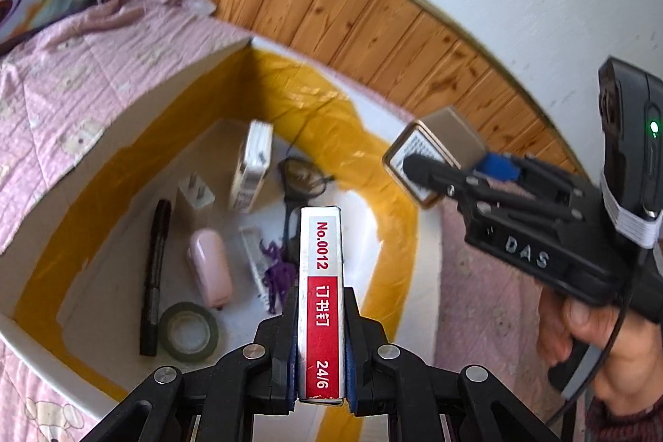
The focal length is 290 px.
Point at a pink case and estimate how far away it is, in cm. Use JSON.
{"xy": [210, 269], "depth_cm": 20.1}
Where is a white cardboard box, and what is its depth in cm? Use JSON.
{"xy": [424, 257], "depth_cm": 20.5}
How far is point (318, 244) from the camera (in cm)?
10.1
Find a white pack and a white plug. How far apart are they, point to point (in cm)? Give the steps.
White pack: pixel (252, 163), depth ≈ 21.9 cm
White plug: pixel (196, 196), depth ≈ 21.8 cm
Gap across the image ≈ 5.3 cm
Depth gap = 21.9 - 21.8 = 0.1 cm
Total distance = √(gap across the image² + depth gap²) = √(5.3² + 0.1²) = 5.3 cm
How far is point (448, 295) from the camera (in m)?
0.36
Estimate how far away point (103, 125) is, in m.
0.25
